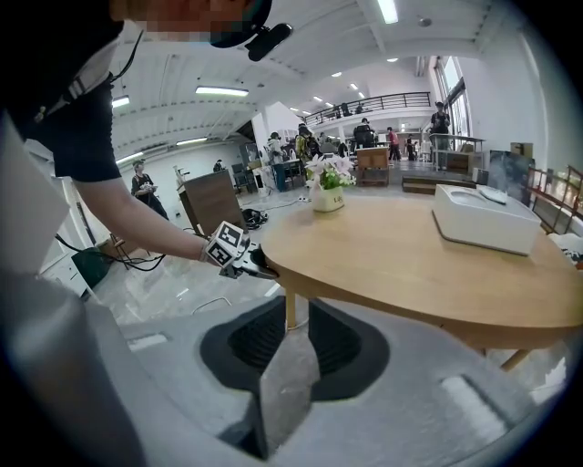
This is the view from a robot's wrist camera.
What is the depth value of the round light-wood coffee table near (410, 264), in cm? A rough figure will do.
19 centimeters.
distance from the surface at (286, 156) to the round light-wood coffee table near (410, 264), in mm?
4172 millimeters.
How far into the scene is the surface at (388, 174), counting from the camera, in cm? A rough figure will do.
240 centimeters.
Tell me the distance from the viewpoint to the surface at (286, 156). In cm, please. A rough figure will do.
372 centimeters.
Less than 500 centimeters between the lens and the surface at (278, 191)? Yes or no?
Yes.
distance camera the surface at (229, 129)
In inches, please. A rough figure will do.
175 inches.
